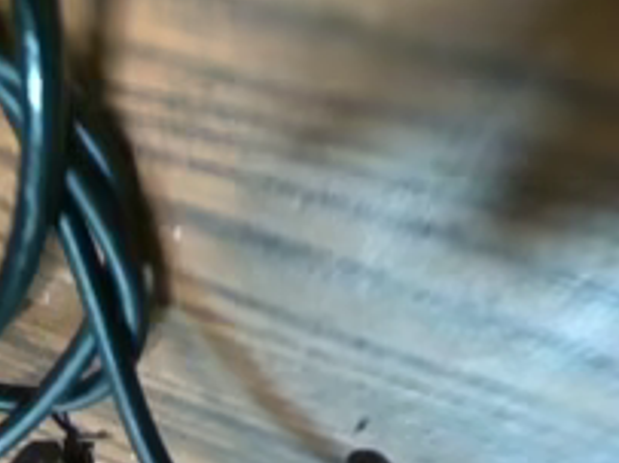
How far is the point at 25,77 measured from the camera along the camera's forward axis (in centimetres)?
10.5

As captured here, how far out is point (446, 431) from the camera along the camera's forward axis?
126mm

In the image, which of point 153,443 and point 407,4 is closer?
point 407,4

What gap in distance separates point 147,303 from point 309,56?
44 mm

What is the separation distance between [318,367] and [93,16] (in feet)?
0.17

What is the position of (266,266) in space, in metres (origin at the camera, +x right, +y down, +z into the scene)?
(-0.005, 0.004, 0.122)

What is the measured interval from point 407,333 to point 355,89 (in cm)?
3.2

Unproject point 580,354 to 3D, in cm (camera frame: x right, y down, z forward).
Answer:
(2.9, 1.3, 11.2)

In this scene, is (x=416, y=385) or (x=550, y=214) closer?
(x=550, y=214)

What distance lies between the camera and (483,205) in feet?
0.35

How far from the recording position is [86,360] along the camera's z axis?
138mm

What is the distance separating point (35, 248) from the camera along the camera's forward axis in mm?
121

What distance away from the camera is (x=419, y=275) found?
114 millimetres

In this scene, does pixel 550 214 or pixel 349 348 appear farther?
pixel 349 348

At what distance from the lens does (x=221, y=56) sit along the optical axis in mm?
107

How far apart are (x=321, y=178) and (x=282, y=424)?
42 millimetres

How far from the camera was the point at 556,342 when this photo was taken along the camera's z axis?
0.368ft

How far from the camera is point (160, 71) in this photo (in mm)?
111

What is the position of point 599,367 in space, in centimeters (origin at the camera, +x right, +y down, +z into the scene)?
(3.1, 1.4, 11.2)

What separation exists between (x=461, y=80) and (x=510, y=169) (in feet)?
0.04
